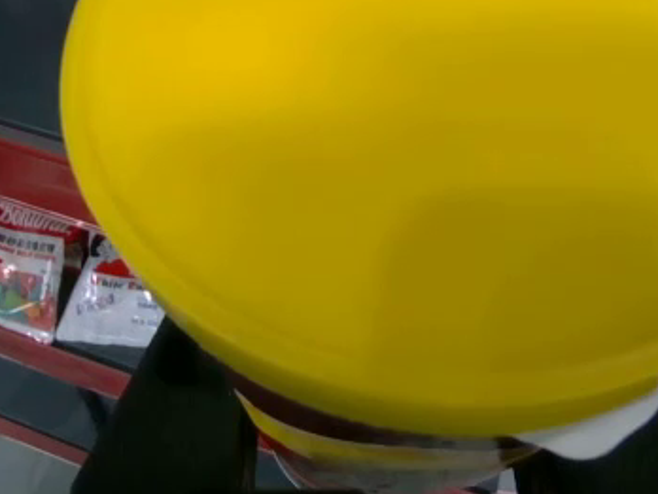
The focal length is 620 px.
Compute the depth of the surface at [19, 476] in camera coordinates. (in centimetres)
I'd say 111.3cm.
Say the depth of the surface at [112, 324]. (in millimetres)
Maybe 691mm.
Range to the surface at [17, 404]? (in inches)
About 41.8in.
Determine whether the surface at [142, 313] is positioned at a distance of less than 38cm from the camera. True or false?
false
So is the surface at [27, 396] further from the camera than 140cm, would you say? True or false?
false
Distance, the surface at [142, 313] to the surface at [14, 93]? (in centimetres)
approx 38.5cm
